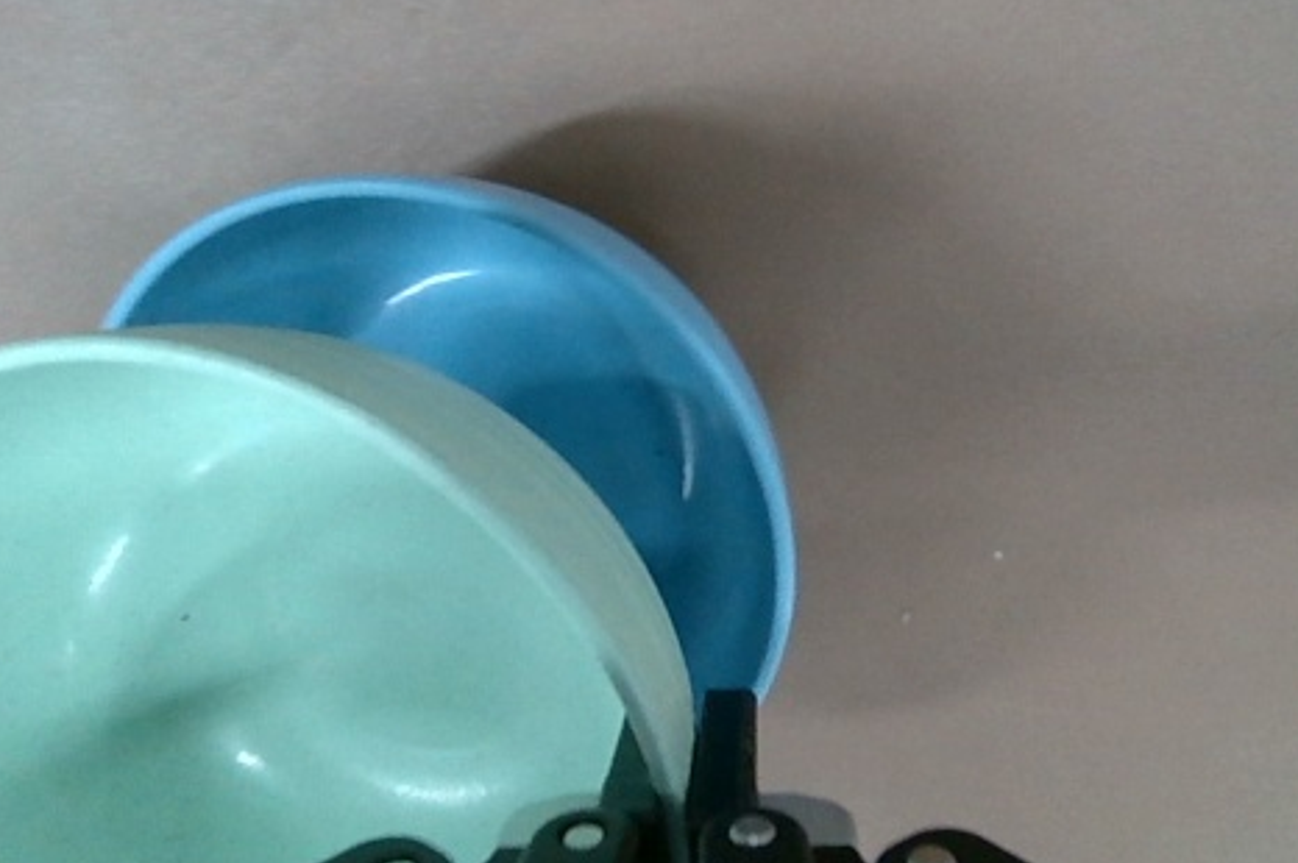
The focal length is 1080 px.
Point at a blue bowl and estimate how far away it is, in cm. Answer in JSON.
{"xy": [600, 382], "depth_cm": 22.1}
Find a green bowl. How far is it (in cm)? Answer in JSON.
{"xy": [201, 630], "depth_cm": 18.5}
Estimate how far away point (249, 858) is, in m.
0.19
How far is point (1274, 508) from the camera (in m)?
0.22
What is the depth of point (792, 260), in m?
0.22
